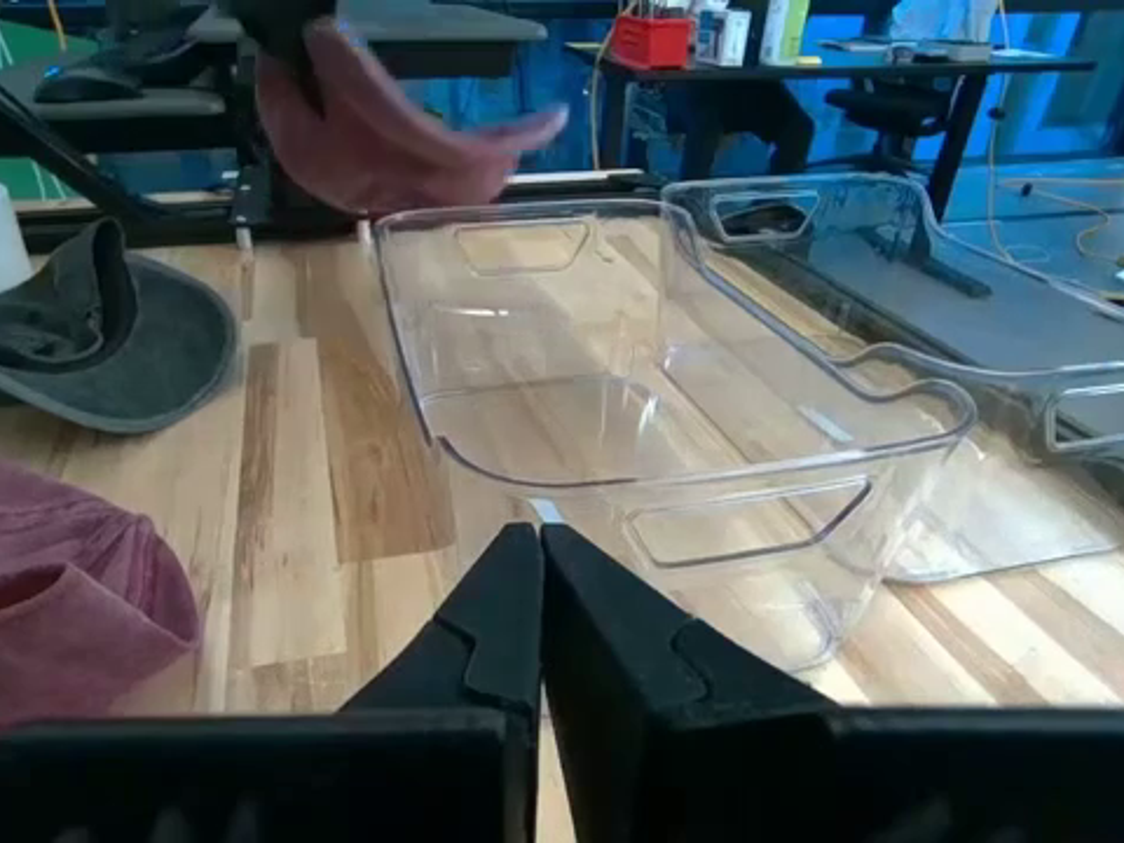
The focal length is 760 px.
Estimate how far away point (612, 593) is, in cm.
8.1
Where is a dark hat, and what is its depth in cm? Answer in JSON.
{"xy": [99, 343], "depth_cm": 46.9}
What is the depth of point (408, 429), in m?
0.418
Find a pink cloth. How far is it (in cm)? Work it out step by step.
Location: (375, 155)
Endpoints: (256, 83), (505, 179)
Size in the image = √((505 − 256)² + (179 − 83)²) = 267 px
Physical size ≈ 16.5 cm
Distance = focal length × physical size / size in the image = 760 × 16.5 / 267 = 47.0 cm
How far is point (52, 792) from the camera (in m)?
0.035
